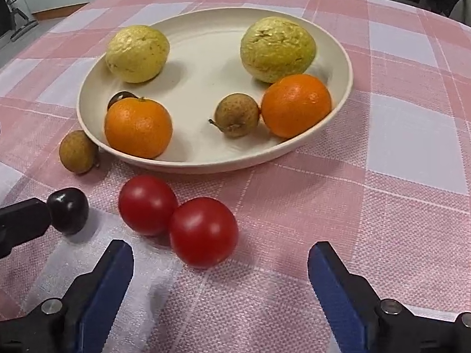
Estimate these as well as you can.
**1.7 cm of clearance, enough for the red tomato near (204, 229)?**
No

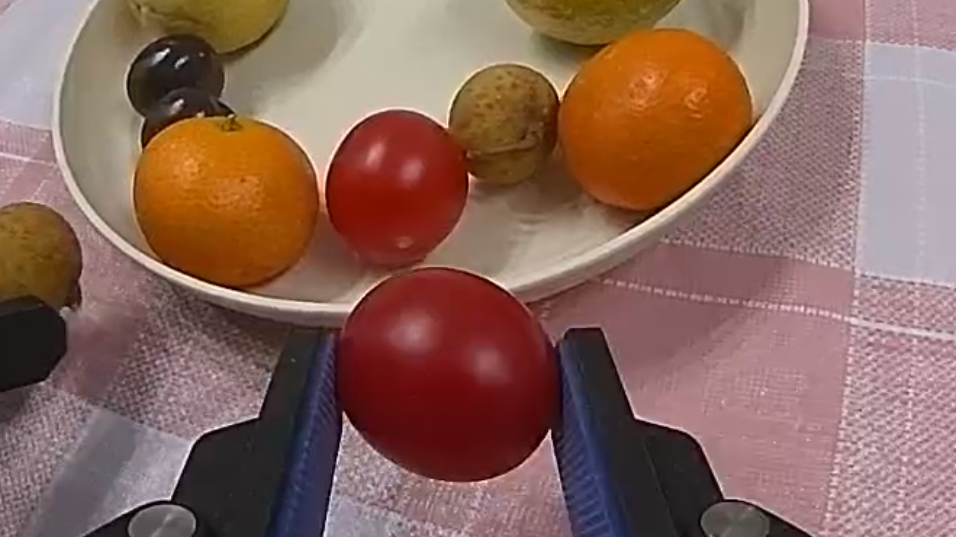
**5.2 cm of clearance, enough for the small brown fruit near (501, 116)?**
Yes

